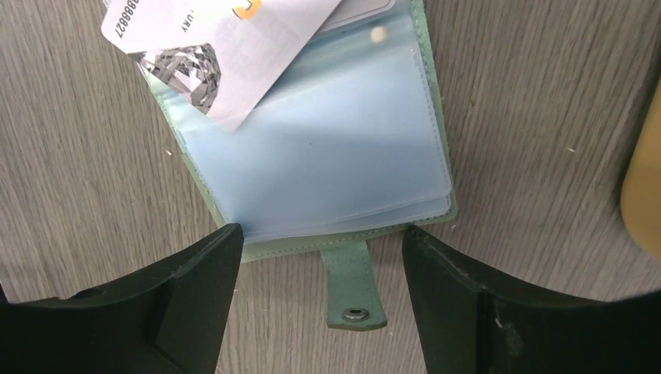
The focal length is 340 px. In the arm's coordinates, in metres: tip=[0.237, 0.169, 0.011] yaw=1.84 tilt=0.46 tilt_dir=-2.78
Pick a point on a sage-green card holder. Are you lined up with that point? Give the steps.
Sage-green card holder: pixel (326, 174)
Going straight down, the gripper lands at: (319, 231)
Error right in the picture ≈ 0.004 m
Error up in the picture ≈ 0.030 m
Picture right, in the arm's axes = (cos(yaw), sin(yaw)) = (cos(1.84), sin(1.84)) = (-0.266, 0.964)
Picture up, in the arm's axes = (-sin(yaw), cos(yaw)) = (-0.964, -0.266)
Move = error right * picture right + error up * picture up = 0.004 * (-0.266, 0.964) + 0.030 * (-0.964, -0.266) = (-0.030, -0.004) m
Goal = tip + move = (0.237, 0.169) + (-0.030, -0.004) = (0.207, 0.165) m
Length of the move = sqrt((-0.030)^2 + (-0.004)^2) = 0.030 m
Lined up (within 0.02 m)? 0.030 >= 0.02, so no
